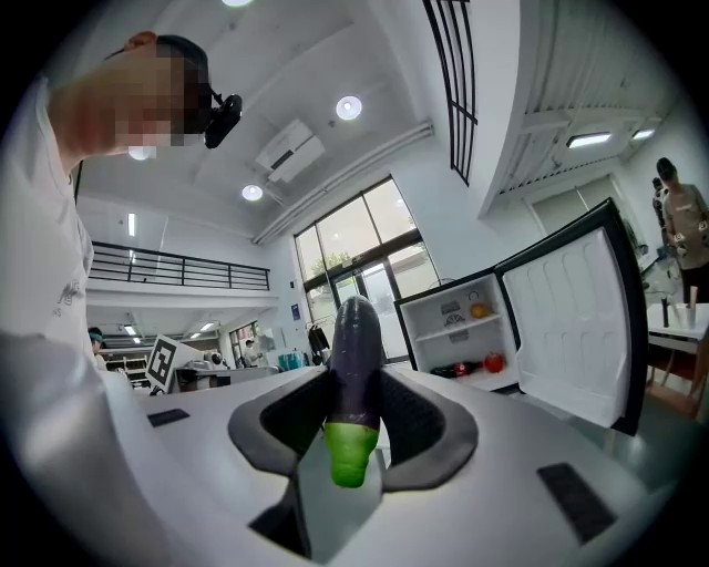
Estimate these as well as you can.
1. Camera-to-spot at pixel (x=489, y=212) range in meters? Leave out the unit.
2.55
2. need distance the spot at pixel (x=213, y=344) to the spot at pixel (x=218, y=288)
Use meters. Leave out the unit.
2.96
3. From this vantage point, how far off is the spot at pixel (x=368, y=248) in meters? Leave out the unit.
3.96
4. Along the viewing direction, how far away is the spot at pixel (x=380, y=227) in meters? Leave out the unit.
3.89
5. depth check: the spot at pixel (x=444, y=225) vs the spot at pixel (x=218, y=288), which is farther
spot at pixel (x=218, y=288)
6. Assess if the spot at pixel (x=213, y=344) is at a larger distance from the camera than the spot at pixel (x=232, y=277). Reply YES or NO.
YES
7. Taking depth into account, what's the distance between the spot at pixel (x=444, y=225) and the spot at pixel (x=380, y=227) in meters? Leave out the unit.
1.48
